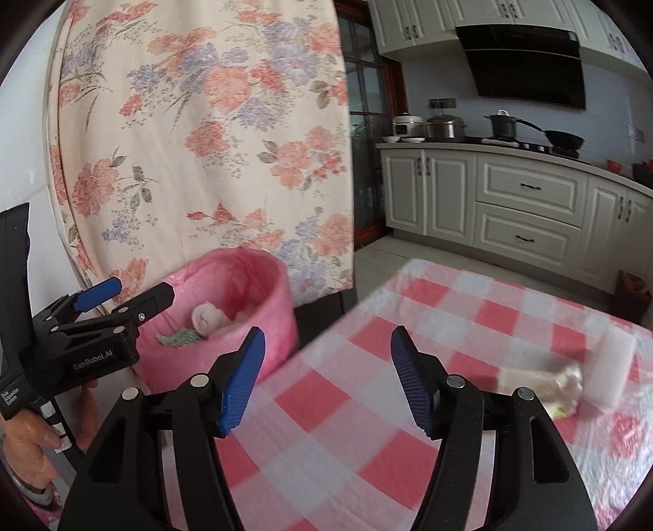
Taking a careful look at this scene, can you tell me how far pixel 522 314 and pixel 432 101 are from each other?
221.3 centimetres

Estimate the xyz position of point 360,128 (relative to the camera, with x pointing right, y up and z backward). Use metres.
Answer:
(0.271, 1.181, -1.867)

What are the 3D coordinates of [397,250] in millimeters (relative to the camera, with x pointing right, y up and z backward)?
(529, 145, -1883)

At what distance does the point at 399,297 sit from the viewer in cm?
35.1

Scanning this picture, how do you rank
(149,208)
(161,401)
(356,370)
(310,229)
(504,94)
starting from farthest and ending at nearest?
1. (504,94)
2. (310,229)
3. (149,208)
4. (356,370)
5. (161,401)

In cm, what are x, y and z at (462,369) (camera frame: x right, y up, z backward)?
(14.0, -10.4, -22.1)

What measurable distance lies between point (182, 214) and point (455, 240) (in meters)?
1.685

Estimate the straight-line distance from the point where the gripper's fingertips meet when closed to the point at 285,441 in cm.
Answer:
13.6

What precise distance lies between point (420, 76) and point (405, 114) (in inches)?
16.68

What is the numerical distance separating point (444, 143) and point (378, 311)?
1516 mm

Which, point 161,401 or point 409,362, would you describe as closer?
point 161,401

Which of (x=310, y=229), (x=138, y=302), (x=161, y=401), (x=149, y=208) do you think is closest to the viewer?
(x=161, y=401)

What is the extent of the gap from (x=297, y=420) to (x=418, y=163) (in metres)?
1.769

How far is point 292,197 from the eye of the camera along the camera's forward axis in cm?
55.7

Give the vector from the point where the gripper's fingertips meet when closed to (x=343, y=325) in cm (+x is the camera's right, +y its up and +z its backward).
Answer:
(1.9, -3.5, -19.0)

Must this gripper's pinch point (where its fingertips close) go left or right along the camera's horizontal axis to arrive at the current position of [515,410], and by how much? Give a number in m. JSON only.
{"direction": "right", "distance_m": 0.058}

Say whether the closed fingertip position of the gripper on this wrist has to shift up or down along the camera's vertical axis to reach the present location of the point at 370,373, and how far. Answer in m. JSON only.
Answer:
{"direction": "down", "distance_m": 0.071}

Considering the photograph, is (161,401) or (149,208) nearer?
(161,401)

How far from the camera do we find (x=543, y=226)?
3.492 feet

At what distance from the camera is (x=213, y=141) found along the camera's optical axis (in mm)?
393

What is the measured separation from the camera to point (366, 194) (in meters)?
2.114

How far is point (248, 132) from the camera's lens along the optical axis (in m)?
0.439

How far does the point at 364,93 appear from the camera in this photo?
175.1 centimetres

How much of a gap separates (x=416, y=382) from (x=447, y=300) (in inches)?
11.05

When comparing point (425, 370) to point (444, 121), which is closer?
point (425, 370)

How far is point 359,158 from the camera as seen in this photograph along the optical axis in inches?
77.09

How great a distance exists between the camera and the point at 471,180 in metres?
1.339
